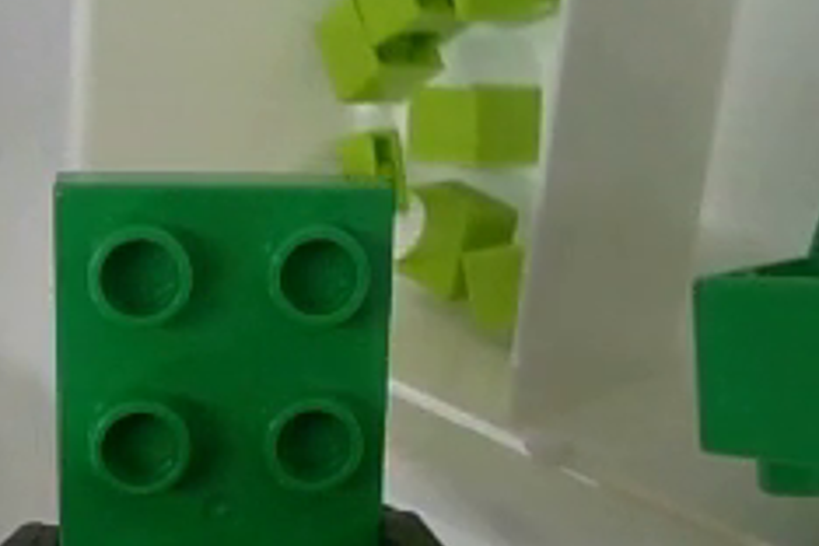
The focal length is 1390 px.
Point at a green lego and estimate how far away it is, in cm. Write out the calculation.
Position in the image: (222, 302)
Edge pixels: (61, 486), (379, 486)
Apparent size = 379 - 61 = 318 px
Real size ~ 3.0 cm
Distance from the camera = focal length * real size / apparent size = 1390 * 3.0 / 318 = 13.1 cm
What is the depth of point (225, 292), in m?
0.13
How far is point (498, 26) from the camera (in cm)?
23.5
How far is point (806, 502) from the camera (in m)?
0.18
